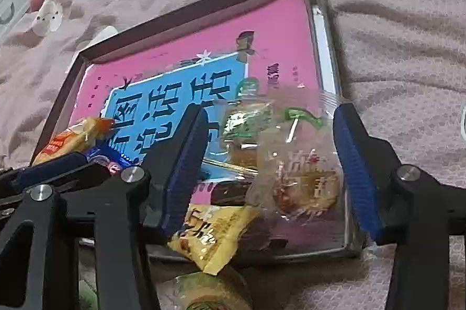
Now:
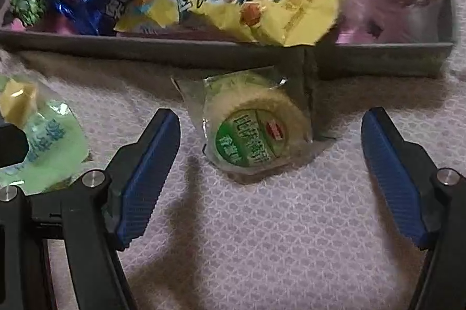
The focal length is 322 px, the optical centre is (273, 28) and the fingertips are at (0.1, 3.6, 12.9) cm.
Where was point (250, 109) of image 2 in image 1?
[202, 301]
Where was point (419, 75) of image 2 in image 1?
[339, 258]
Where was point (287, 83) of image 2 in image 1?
[223, 284]
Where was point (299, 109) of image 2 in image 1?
[238, 299]
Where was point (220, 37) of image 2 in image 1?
[178, 253]
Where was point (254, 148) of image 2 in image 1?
out of view
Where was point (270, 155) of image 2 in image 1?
out of view
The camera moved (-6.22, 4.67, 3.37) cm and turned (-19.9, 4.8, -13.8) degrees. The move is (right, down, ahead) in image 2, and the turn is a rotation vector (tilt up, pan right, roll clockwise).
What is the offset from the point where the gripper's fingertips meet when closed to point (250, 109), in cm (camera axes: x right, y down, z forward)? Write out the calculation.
Same point in image 1: (202, 301)
Lens distortion: too large to triangulate
Depth ≈ 10.8 cm
Right of the camera = (x - centre x) · depth / focal length = (250 - 273) · 10.8 / 322 = -0.8 cm
Down from the camera = (y - centre y) · depth / focal length = (109 - 28) · 10.8 / 322 = 2.7 cm
Offset = (right, down, depth) - fingertips = (-0.8, 2.7, 10.8) - (0.1, 3.6, 12.9) = (-0.9, -0.9, -2.1) cm
Between the fingers? maybe
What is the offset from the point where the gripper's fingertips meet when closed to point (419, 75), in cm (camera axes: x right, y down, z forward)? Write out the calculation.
Same point in image 1: (339, 258)
Lens distortion: large, but it mostly cancels out here
Corrected for the turn = (339, 258) rotated by (19.9, -4.8, 13.8) degrees = (268, 122)
Parallax in x = 268 - 419 = -151 px
Pixels from centre = 268 - 273 = -5 px
Depth = (focal length · move right - pixels from centre · move ahead) / parallax = (322 · (-6.22) - (-5) · 3.37) / (-151) = (-2002.84 - (-16.85)) / (-151) = -1985.99 / (-151) = 13.2 cm
Right of the camera ≈ 6.5 cm
Down from the camera ≈ 2.1 cm
Offset = (right, down, depth) - fingertips = (6.5, 2.1, 13.2) - (0.1, 3.6, 12.9) = (6.4, -1.5, 0.3) cm
Between the fingers? no
